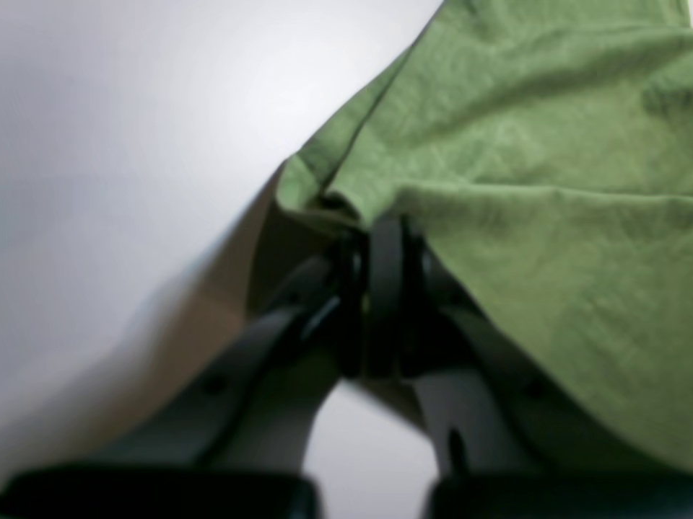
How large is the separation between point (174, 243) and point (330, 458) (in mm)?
110

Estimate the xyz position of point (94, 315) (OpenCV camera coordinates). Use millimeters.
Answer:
(-81, 18, 132)

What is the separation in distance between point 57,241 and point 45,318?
0.079ft

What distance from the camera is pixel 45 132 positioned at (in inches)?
5.01

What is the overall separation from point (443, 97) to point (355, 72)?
0.046m

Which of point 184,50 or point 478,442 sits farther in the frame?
point 184,50

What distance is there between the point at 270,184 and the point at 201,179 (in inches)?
1.01

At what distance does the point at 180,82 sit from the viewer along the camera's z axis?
0.477 feet

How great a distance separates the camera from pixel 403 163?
0.587 ft

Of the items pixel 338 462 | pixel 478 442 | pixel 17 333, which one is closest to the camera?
pixel 478 442

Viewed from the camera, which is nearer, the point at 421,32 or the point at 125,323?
the point at 125,323

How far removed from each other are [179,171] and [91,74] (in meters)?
0.039

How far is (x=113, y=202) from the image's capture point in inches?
5.33

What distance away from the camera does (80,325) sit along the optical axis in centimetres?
13.0

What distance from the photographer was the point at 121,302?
0.136 metres

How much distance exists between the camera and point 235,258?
153 mm

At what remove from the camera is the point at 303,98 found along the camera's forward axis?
16.6cm

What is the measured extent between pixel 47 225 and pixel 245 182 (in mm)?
64

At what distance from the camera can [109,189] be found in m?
0.135

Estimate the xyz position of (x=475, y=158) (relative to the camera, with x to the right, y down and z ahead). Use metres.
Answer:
(0.067, -0.052, 0.198)

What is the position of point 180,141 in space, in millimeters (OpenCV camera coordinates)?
(-59, -42, 145)

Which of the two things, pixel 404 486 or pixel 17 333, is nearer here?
pixel 17 333

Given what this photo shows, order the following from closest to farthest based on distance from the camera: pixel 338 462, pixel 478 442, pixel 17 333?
1. pixel 478 442
2. pixel 17 333
3. pixel 338 462
